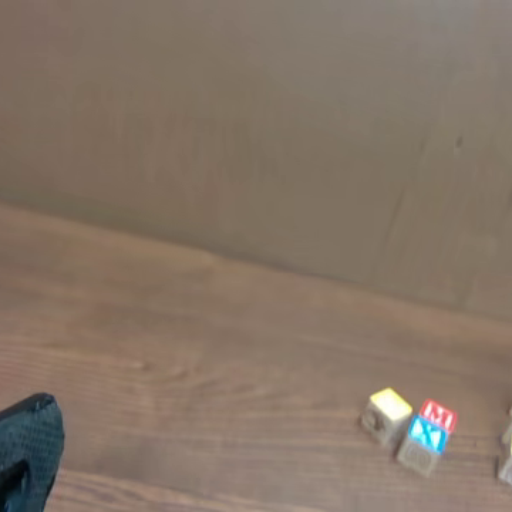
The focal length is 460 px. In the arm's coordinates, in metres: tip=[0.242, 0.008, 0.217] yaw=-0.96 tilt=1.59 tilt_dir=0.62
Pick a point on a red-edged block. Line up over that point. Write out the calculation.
Red-edged block: at (438, 414)
Where the gripper would land: below the picture
Offset right in the picture ≈ 0.190 m
Offset up in the picture ≈ 0.248 m
Picture right, in the arm's axes = (cos(yaw), sin(yaw)) = (cos(-0.96), sin(-0.96)) = (0.574, -0.819)
Picture up, in the arm's axes = (-sin(yaw), cos(yaw)) = (0.819, 0.574)
Move = offset right * picture right + offset up * picture up = 0.190 * (0.574, -0.819) + 0.248 * (0.819, 0.574) = (0.312, -0.013) m
Target = tip + move = (0.242, 0.008) + (0.312, -0.013) = (0.554, -0.005) m
Distance to move = sqrt(0.312^2 + (-0.013)^2) = 0.312 m
Lined up before moving (within 0.02 m)? 0.312 >= 0.02, so no
